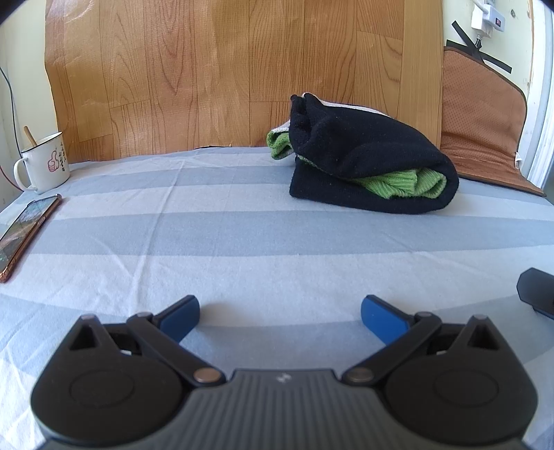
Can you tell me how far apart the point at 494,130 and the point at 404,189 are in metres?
0.447

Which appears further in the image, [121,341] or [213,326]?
[213,326]

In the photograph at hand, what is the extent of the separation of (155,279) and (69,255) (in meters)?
0.111

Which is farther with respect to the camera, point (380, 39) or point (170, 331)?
point (380, 39)

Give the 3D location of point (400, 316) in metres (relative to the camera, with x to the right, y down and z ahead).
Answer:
(0.050, 0.034, 0.099)

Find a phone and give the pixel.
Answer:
[24,232]

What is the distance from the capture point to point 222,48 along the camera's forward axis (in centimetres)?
32.6

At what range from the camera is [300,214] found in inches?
9.34

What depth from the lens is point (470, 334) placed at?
6.8cm

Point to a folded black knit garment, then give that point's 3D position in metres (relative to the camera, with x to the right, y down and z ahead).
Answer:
(367, 156), at (0.079, -0.078, 0.229)

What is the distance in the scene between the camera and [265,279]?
0.175 m

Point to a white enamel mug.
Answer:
(43, 163)

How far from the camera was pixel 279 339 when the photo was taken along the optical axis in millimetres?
139

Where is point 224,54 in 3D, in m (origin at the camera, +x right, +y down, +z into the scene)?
(-0.097, -0.297, 0.333)

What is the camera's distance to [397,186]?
0.234m

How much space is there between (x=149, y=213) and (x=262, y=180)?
13.4cm

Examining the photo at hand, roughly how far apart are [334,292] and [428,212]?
0.544ft

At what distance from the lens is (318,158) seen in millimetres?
233

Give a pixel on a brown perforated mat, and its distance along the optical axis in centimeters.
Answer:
(485, 125), 39.7 centimeters

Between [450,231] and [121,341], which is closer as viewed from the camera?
[121,341]

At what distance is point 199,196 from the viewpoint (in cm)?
26.3

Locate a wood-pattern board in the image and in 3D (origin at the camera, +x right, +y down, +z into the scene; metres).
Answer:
(225, 73), at (-0.096, -0.269, 0.352)
